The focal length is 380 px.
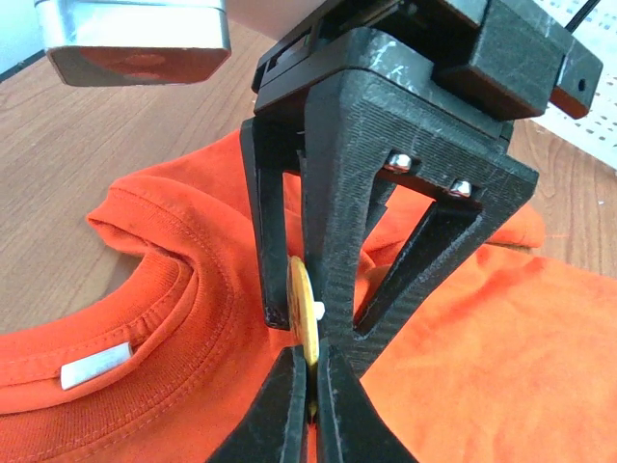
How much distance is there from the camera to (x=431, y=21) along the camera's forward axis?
8.3 cm

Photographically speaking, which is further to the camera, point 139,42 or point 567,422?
point 567,422

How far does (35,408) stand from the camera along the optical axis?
0.461 ft

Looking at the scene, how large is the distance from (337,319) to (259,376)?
0.073 metres

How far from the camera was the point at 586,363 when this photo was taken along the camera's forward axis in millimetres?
179

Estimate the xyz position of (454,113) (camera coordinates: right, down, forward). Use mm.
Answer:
(36, -29, 90)

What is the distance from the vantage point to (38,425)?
0.137 m

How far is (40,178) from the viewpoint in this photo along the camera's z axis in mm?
213

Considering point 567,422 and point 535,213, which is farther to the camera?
point 535,213

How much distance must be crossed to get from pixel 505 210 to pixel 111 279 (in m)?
0.170

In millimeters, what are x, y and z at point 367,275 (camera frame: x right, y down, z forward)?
(30, 20, 179)

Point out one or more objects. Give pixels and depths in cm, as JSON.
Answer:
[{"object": "brooch", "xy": [301, 313], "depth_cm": 9.2}]

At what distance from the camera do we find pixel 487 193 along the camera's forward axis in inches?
4.00

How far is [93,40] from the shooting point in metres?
0.079

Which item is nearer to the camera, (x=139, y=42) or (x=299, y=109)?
(x=139, y=42)

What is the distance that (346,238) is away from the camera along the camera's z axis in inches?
3.74

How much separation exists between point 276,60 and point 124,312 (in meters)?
0.124

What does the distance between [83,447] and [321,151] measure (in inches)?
5.39
